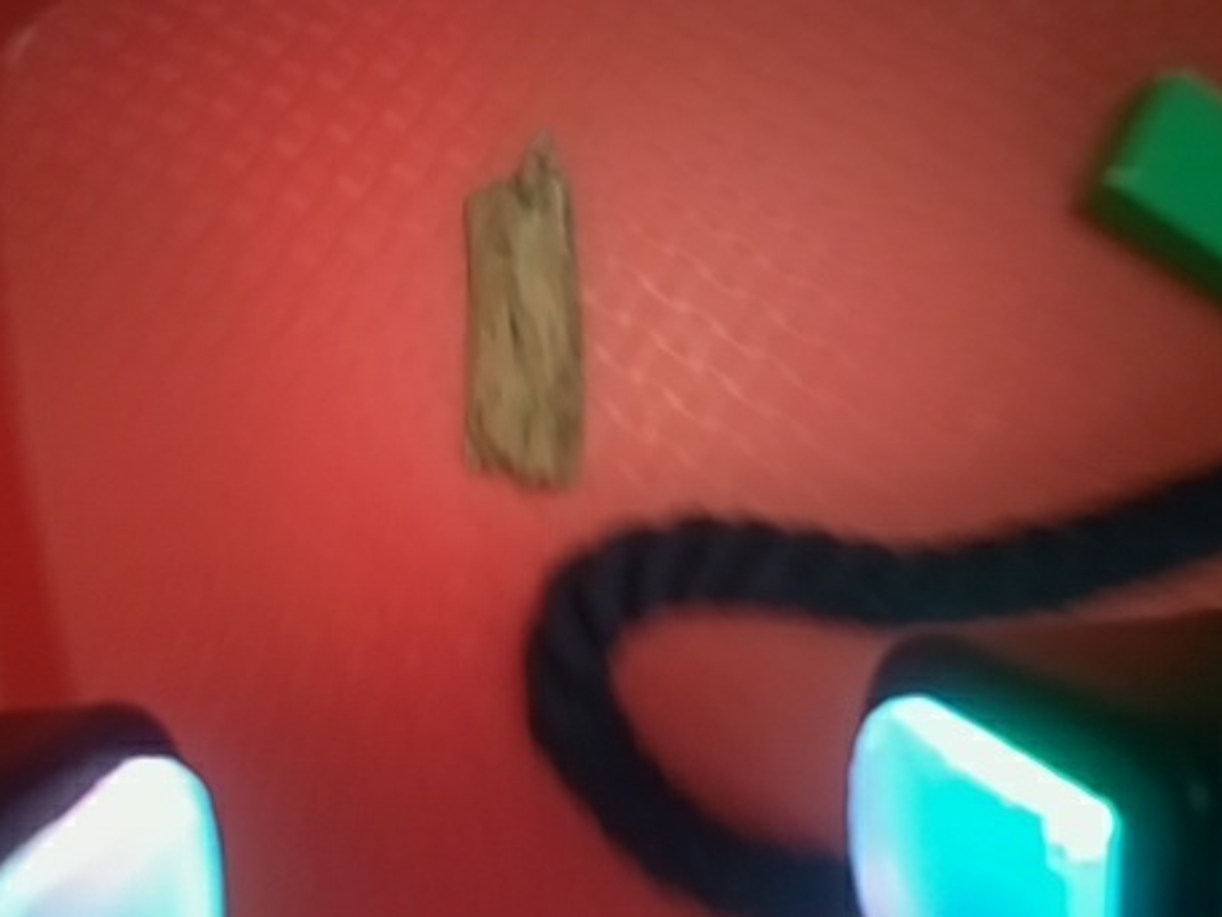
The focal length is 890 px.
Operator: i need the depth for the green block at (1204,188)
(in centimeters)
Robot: Somewhere near 15.7 centimeters.
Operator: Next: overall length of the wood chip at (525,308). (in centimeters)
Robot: It comes to about 6.2 centimeters.
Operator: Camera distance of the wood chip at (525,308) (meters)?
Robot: Close to 0.159 meters.
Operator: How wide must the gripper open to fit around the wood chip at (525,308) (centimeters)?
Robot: I'd estimate 2.0 centimeters.
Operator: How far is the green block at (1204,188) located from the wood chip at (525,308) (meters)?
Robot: My estimate is 0.130 meters.
